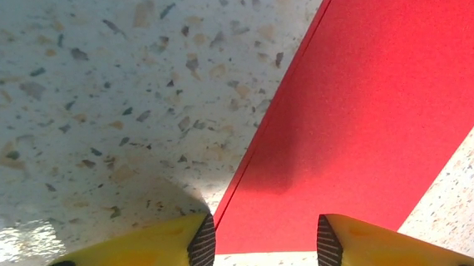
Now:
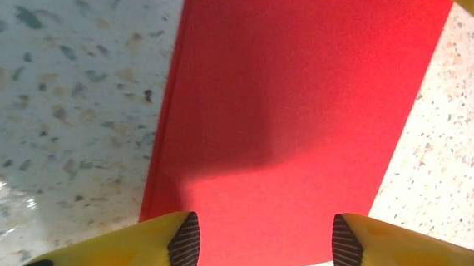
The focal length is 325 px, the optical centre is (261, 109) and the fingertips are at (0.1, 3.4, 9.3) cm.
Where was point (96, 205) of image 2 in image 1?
[195, 169]
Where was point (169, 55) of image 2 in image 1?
[311, 18]
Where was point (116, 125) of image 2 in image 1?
[240, 85]
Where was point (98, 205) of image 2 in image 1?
[197, 169]
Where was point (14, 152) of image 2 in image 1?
[137, 100]
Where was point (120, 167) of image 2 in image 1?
[229, 132]
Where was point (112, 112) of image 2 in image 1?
[241, 71]
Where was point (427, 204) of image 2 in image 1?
[459, 206]
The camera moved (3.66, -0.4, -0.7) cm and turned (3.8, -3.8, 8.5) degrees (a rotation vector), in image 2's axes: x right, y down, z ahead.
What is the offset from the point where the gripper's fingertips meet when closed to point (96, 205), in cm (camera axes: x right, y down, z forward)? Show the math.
Match in image 1: (195, 169)
Lens distortion: small
Corrected for the turn = (195, 169) rotated by (-3.8, 3.8, -8.5) degrees = (227, 198)
Disparity in x = 227 - 96 = 131 px
Pixels from centre = 227 - 261 = -34 px
Depth = (focal length × move right - pixels from centre × move ahead) / disparity = (325 × 3.66 - (-34) × (-0.7)) / 131 = (1189.5 - 23.8) / 131 = 1165.7 / 131 = 8.9 cm
Right of the camera = (x - centre x) × depth / focal length = (96 - 261) × 8.9 / 325 = -4.5 cm
Down from the camera = (y - centre y) × depth / focal length = (205 - 109) × 8.9 / 325 = 2.6 cm
From the fingertips = (right, down, depth) - fingertips = (-4.5, 2.6, 8.9) - (0.1, 3.4, 9.3) = (-4.6, -0.8, -0.4) cm
Between the fingers? maybe
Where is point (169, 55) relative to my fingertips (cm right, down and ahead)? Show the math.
Match in image 1: (311, 18)
Lens distortion: small
Corrected for the turn = (311, 18) rotated by (-3.8, 3.8, -8.5) degrees = (320, 32)
Disparity in x = 320 - 169 = 151 px
Pixels from centre = 320 - 261 = 59 px
Depth = (focal length × move right - pixels from centre × move ahead) / disparity = (325 × 3.66 - 59 × (-0.7)) / 151 = (1189.5 - (-41.3)) / 151 = 1230.8 / 151 = 8.2 cm
Right of the camera = (x - centre x) × depth / focal length = (169 - 261) × 8.2 / 325 = -2.3 cm
Down from the camera = (y - centre y) × depth / focal length = (55 - 109) × 8.2 / 325 = -1.4 cm
From the fingertips = (right, down, depth) - fingertips = (-2.3, -1.4, 8.2) - (0.1, 3.4, 9.3) = (-2.4, -4.8, -1.1) cm
Between the fingers? no
